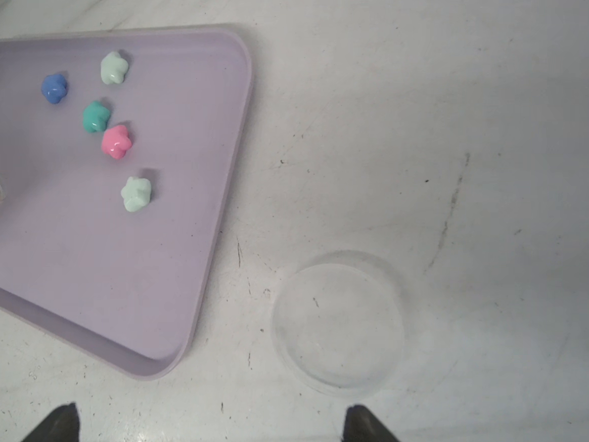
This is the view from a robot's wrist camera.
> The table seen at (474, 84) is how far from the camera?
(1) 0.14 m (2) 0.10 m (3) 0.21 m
(3)
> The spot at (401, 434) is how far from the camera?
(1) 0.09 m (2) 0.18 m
(2)
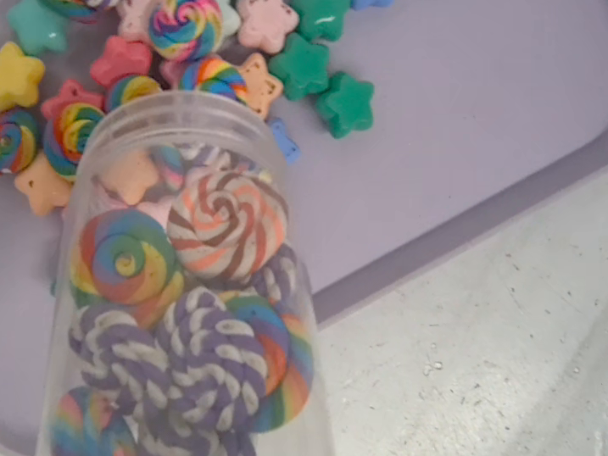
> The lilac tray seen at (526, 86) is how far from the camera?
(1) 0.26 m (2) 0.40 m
(1)
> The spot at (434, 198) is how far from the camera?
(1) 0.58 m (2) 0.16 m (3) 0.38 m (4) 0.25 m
(4)
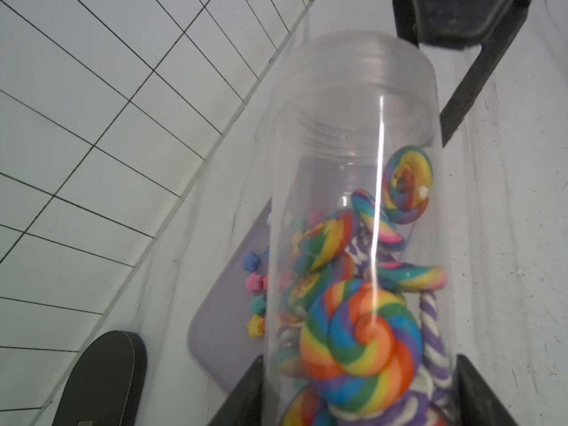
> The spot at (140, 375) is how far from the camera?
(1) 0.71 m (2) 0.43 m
(2)
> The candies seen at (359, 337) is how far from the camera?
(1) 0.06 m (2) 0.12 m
(1)
